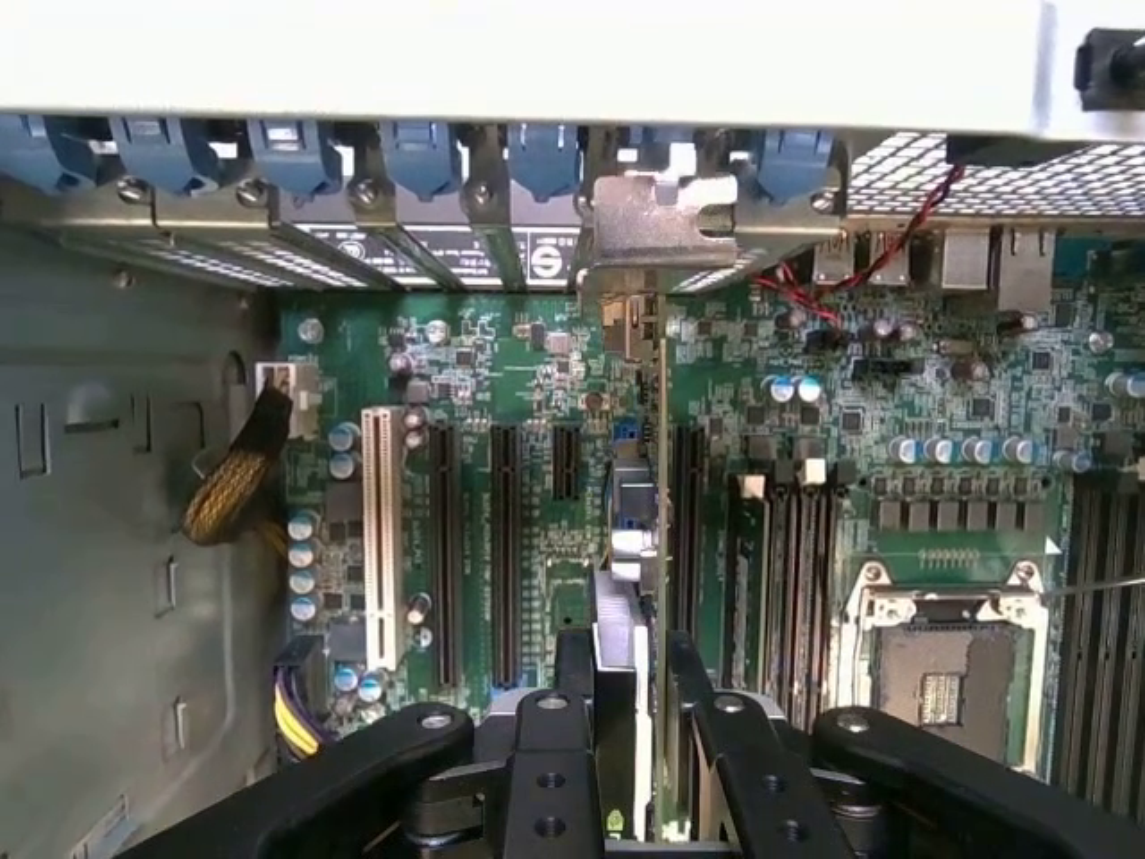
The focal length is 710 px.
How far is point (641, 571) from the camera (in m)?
0.14
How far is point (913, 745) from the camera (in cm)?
9.5
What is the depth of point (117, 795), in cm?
15.8
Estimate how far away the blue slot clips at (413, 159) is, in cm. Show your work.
Real size ≈ 1.1 cm
Endpoints: (388, 163), (457, 153)
Apparent size = √((457 − 388)² + (163 − 153)²) = 70 px
Depth = focal length × real size / apparent size = 710 × 1.1 / 70 = 11.2 cm
